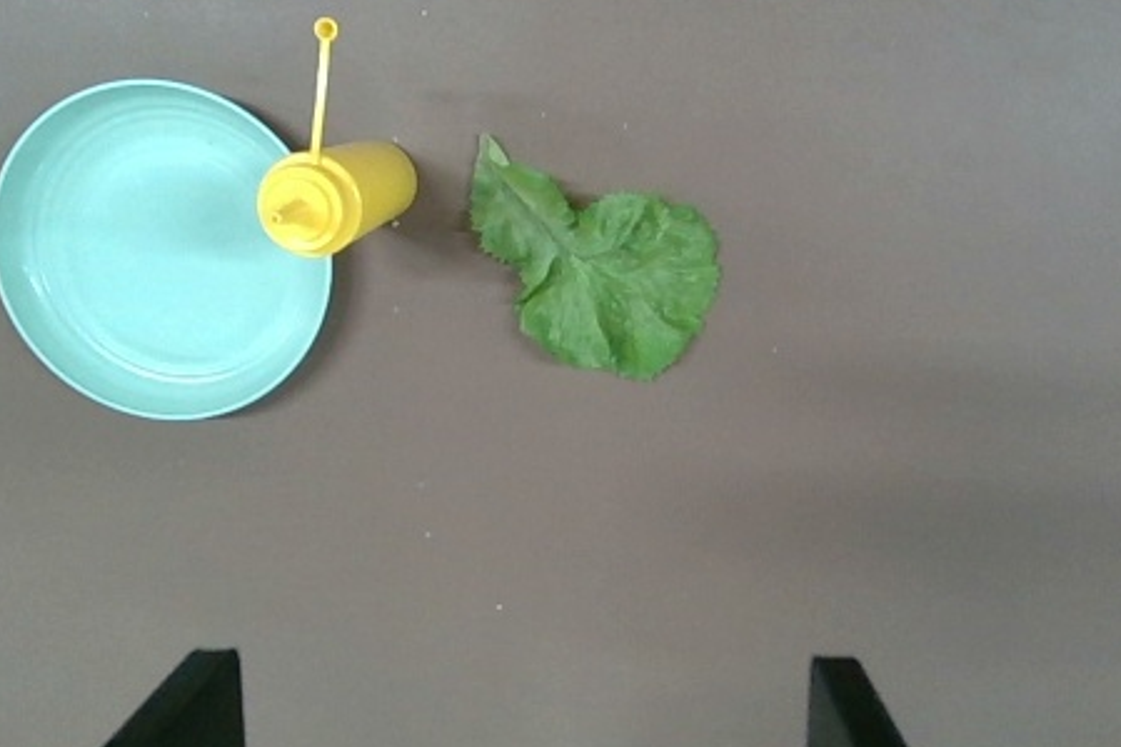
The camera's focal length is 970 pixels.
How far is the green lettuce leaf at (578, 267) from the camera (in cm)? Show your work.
Physical size ≈ 14.4 cm
Edge pixels: (476, 231), (704, 311)
Size in the image = √((704 − 476)² + (311 − 231)²) = 242 px
Depth = focal length × physical size ÷ size in the image = 970 × 14.4 ÷ 242 = 57.7 cm
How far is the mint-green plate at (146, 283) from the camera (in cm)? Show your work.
Physical size ≈ 19.7 cm
Edge pixels: (89, 91), (219, 413)
Size in the image = √((219 − 89)² + (413 − 91)²) = 347 px
Depth = focal length × physical size ÷ size in the image = 970 × 19.7 ÷ 347 = 55.1 cm
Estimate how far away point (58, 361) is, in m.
0.572
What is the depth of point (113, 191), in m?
0.566
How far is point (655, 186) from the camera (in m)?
0.570
